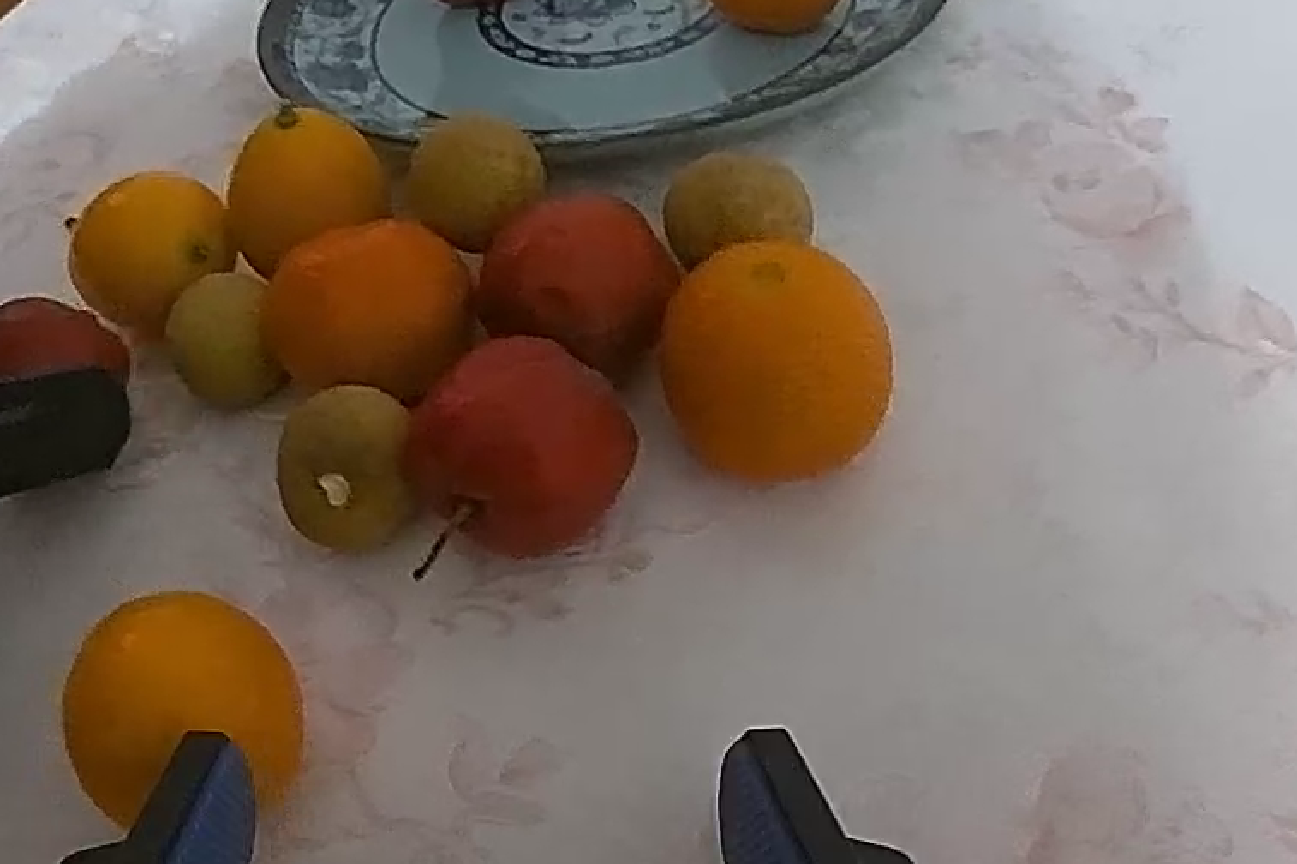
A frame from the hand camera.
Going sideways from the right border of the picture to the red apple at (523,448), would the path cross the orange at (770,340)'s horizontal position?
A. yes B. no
A.
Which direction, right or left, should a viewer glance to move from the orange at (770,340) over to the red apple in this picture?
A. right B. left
B.
